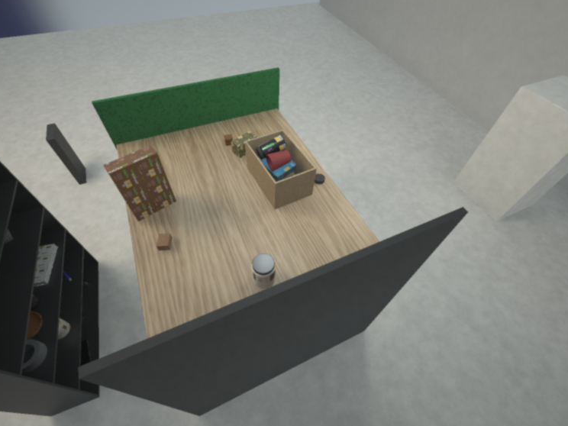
**Question:** does pixel <137, 159> exceed 90 inches in distance from the camera
Return JSON.
**Answer:** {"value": false}

**Question:** does the box seen at <141, 182> exceed 100 inches in distance from the camera
Return JSON.
**Answer:** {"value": false}

**Question:** does the jar seen at <263, 271> exceed 52 inches in distance from the camera
Return JSON.
**Answer:** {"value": false}

**Question:** does the block seen at <164, 241> exceed 100 inches in distance from the camera
Return JSON.
**Answer:** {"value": false}

**Question:** does pixel <270, 259> exceed 18 inches in distance from the camera
Return JSON.
**Answer:** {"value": true}

